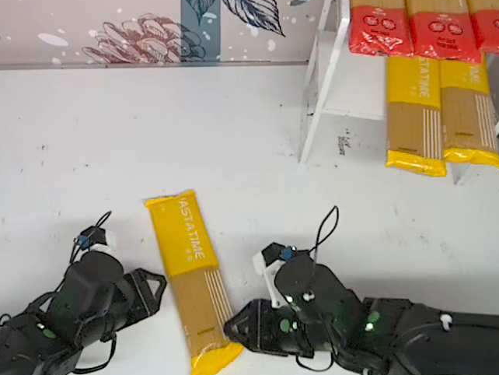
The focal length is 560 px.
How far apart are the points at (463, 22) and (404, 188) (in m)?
0.350
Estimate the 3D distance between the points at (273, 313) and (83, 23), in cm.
72.1
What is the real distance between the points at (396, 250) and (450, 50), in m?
0.382
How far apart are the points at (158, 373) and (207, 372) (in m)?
0.071
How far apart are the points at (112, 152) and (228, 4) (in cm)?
39.3
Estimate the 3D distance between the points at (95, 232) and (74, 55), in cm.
55.1
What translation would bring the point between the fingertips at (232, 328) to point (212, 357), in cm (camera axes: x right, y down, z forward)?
-2.9, 3.8, -1.0
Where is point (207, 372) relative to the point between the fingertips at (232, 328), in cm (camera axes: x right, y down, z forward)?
-3.6, 5.8, -1.4
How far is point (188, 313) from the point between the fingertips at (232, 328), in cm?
7.3
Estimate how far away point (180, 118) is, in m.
1.138
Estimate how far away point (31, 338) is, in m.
0.632
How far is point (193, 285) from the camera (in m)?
0.894
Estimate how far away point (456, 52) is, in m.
0.766
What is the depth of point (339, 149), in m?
1.091
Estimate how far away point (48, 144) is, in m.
1.104
